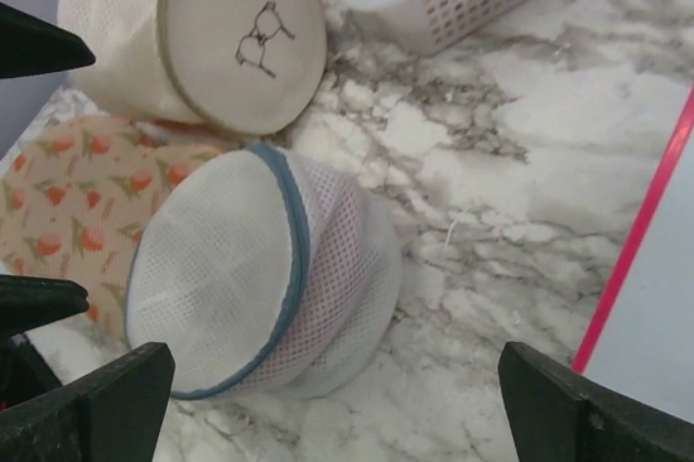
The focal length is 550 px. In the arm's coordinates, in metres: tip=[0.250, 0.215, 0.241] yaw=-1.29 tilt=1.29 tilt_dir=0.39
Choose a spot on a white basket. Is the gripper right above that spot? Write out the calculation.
White basket: at (422, 14)
Spot straight below the gripper: (480, 440)
Gap right in the picture: about 0.000 m
Gap up in the picture: about 0.288 m
Picture right, in the arm's axes = (cos(yaw), sin(yaw)) = (cos(-1.29), sin(-1.29)) = (0.277, -0.961)
Picture up, in the arm's axes = (-sin(yaw), cos(yaw)) = (0.961, 0.277)
Move = gap right * picture right + gap up * picture up = 0.000 * (0.277, -0.961) + 0.288 * (0.961, 0.277) = (0.277, 0.080) m
Goal = tip + move = (0.250, 0.215) + (0.277, 0.080) = (0.527, 0.295) m
Length of the move = sqrt(0.277^2 + 0.080^2) = 0.288 m
Lined up (within 0.02 m)? 0.288 >= 0.02, so no
